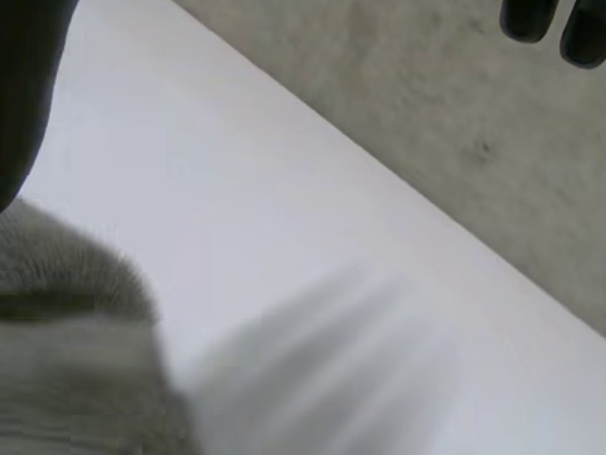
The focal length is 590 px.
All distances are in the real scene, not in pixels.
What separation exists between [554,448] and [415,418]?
11.4 centimetres

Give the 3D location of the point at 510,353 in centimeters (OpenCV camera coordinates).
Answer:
(15.8, 9.6, 44.2)

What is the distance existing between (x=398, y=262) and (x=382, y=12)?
276 millimetres

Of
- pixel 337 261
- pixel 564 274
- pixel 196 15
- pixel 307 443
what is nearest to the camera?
pixel 307 443

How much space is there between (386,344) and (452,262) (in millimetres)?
159

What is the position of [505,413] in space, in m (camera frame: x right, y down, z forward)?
(0.133, 0.123, 0.385)

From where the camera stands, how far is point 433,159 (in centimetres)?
59.2

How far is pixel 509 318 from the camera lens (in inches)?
18.95

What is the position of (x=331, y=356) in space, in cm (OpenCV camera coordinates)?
(1.7, 7.5, 34.8)

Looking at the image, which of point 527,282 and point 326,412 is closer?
point 326,412

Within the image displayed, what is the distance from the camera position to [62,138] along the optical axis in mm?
377

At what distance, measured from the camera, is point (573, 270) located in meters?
0.541

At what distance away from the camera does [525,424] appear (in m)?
0.388

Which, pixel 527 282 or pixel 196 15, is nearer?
pixel 527 282

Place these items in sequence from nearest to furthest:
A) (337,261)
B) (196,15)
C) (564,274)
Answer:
(337,261) < (564,274) < (196,15)

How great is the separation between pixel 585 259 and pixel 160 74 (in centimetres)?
42.4

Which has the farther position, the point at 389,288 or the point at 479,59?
the point at 479,59

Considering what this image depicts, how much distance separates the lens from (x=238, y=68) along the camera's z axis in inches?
25.27

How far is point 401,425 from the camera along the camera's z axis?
1.096ft

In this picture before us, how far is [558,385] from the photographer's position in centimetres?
43.9

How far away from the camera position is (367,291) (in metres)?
0.416

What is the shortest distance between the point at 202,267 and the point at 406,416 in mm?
146

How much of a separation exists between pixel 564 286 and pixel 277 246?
1.003 ft
